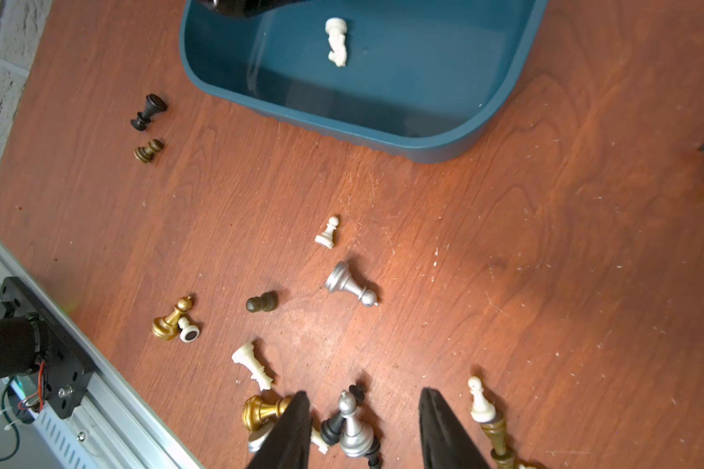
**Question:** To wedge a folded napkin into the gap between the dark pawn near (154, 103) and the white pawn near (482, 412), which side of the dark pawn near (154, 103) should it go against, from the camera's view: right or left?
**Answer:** right

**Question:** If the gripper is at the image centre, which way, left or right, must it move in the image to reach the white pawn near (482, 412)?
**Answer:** right

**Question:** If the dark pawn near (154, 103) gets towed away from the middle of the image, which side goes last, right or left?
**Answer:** right

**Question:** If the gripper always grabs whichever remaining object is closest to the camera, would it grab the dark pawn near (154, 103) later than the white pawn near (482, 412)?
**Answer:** yes

